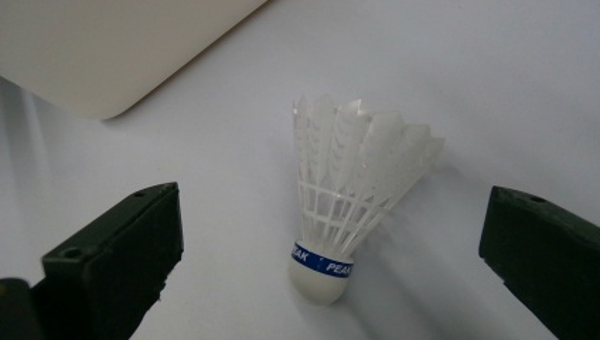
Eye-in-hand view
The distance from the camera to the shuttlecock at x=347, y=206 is 5 inches.
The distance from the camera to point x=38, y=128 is 10 inches.
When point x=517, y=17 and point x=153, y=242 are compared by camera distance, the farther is point x=517, y=17.
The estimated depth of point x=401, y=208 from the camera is 6 inches.
